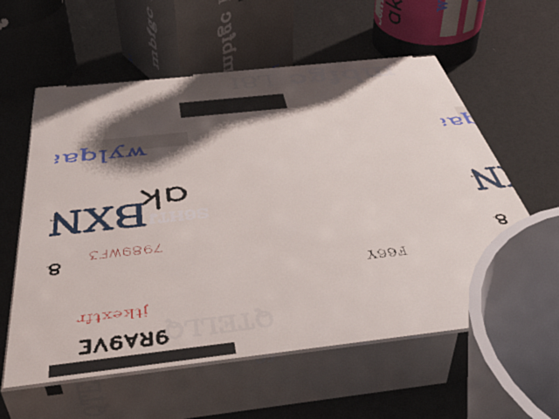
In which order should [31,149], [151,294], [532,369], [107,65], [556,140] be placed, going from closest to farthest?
[532,369], [151,294], [31,149], [556,140], [107,65]

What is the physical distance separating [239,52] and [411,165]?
0.420 ft

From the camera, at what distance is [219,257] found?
0.291 meters

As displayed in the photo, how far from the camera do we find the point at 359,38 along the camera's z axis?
1.535 ft

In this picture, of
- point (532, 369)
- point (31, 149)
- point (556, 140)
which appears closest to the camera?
point (532, 369)

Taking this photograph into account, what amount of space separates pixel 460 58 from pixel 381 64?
0.244ft

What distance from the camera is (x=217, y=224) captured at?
305 mm

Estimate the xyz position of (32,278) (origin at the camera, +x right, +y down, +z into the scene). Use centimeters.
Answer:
(-8.7, 2.5, 28.3)

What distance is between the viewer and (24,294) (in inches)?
10.93

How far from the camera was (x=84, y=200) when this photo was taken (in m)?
0.315

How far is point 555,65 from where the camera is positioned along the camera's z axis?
44.6cm

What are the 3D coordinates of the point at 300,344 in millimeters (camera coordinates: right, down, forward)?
(7, 44, 262)

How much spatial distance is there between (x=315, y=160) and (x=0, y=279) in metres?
0.137

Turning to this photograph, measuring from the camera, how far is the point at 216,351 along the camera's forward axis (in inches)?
10.21

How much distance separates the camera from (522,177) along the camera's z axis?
37.3 centimetres

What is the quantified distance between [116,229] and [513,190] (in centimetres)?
15.7

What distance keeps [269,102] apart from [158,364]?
0.152 metres

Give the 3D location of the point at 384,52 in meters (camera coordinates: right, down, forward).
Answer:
(0.059, -0.088, 0.451)

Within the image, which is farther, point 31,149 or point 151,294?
point 31,149

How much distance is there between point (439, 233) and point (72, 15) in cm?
29.3

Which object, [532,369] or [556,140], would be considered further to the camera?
[556,140]

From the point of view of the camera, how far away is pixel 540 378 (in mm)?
257
